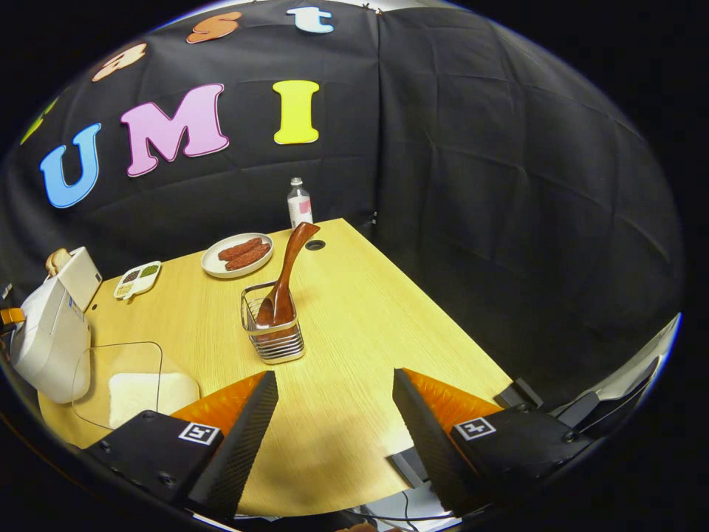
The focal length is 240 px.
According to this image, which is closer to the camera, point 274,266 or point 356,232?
point 274,266

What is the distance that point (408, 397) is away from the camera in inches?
4.25

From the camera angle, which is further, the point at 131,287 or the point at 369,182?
the point at 369,182

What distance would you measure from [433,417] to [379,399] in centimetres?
22.4

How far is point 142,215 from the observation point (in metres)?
0.54

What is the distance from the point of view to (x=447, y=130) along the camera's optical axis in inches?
26.02

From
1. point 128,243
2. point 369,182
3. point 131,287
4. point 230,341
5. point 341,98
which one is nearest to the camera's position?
point 230,341

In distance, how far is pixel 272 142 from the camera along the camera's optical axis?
0.67 m

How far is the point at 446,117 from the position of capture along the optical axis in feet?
2.08

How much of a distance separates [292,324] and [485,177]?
728mm

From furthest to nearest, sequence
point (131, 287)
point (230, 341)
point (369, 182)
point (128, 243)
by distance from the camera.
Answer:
point (369, 182) > point (128, 243) > point (131, 287) > point (230, 341)

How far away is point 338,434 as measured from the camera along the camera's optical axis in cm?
22.1

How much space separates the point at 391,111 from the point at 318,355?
1.01 metres

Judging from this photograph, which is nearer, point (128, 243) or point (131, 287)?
point (131, 287)

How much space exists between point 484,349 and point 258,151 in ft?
3.85

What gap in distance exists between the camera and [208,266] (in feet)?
1.76

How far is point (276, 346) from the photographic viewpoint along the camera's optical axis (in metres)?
0.30

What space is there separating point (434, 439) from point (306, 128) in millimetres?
926

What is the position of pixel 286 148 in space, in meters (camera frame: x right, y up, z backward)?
(-0.224, 0.465, -0.715)

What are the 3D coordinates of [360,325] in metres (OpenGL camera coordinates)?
(0.012, -0.113, -0.392)

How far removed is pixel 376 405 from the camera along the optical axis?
0.855 ft

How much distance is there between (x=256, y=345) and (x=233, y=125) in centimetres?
74.3

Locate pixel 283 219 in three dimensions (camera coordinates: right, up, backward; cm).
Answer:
(-26.0, 19.5, -84.0)
